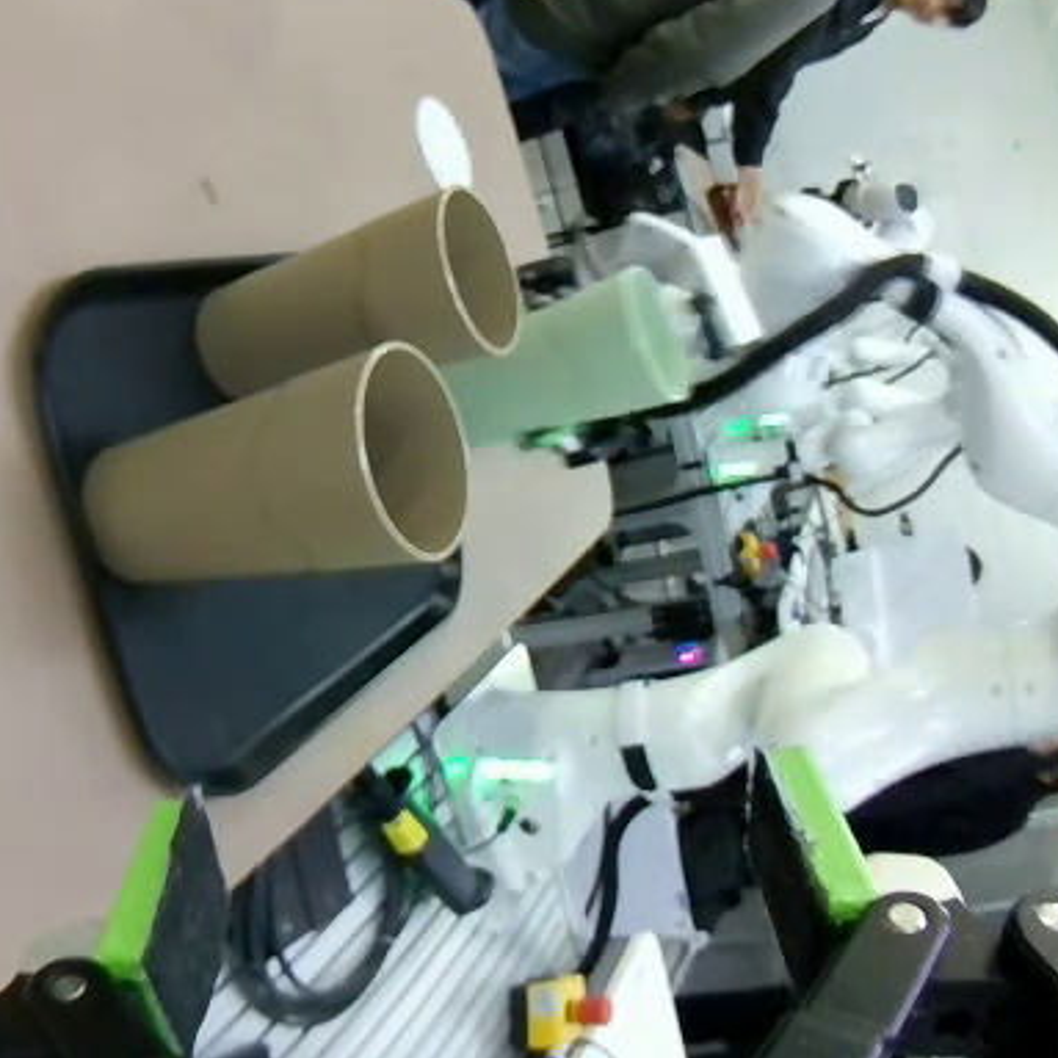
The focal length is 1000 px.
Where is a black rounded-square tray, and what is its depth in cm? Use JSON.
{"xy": [230, 667], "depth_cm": 46.4}
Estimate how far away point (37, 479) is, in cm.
39.6
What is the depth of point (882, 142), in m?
4.26
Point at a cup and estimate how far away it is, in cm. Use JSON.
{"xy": [335, 470], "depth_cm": 33.0}
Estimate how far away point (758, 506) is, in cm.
247.5
